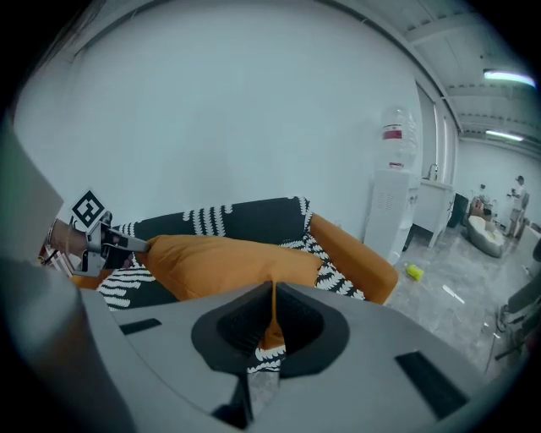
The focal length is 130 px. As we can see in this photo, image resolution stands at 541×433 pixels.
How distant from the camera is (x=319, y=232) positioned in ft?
2.360

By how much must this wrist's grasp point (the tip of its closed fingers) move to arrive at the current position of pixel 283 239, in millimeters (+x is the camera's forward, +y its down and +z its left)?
(711, 104, -84)

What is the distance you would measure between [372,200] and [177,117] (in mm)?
1703

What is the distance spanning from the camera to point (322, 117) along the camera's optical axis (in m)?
0.736

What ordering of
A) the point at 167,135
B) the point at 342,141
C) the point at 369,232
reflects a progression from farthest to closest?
1. the point at 369,232
2. the point at 342,141
3. the point at 167,135

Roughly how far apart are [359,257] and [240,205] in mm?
687

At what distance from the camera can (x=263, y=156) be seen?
75.5 cm

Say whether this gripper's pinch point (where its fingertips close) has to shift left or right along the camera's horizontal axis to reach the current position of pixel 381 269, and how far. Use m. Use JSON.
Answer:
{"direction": "right", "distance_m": 0.394}

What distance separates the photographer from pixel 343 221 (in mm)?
1065

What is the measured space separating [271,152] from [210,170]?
1.288 feet

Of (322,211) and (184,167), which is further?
(322,211)

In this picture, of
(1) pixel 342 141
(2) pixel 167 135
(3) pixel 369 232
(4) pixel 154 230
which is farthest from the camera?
(3) pixel 369 232

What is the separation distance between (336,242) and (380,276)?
10.01 inches

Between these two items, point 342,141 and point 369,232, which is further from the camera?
point 369,232

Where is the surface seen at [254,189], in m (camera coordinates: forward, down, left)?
(0.811, -0.166, 0.109)

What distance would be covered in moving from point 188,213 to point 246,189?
15.94 inches

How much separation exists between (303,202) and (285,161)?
0.966 feet

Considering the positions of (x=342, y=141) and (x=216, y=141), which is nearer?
(x=216, y=141)

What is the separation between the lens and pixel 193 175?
698mm

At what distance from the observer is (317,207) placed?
954mm

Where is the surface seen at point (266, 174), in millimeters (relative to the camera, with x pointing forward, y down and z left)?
(797, -263, 33)

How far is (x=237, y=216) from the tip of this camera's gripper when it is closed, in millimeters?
692

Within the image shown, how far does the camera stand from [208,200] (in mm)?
765

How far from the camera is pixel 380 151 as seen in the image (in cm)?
91.2

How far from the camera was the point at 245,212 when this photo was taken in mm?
776

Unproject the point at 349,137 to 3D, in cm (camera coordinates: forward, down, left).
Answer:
(82.3, -61.5, -61.1)

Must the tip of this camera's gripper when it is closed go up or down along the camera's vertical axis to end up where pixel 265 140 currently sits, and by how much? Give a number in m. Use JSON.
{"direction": "up", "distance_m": 0.517}
